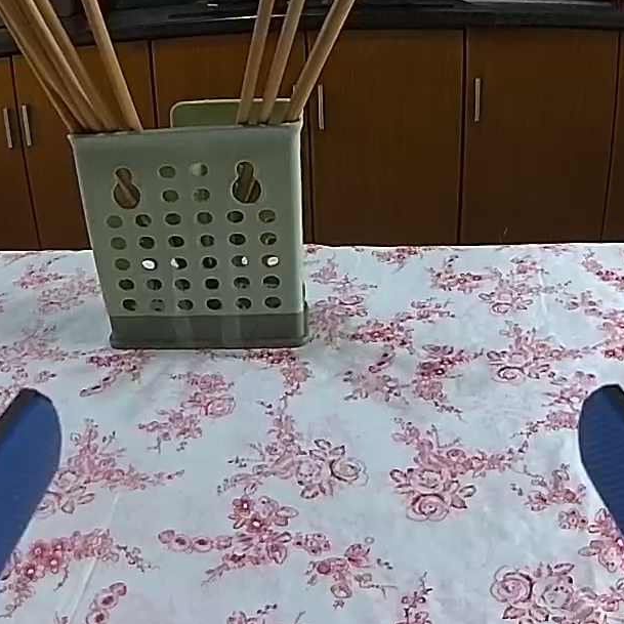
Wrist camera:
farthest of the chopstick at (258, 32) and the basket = The basket
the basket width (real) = 5.0 inches
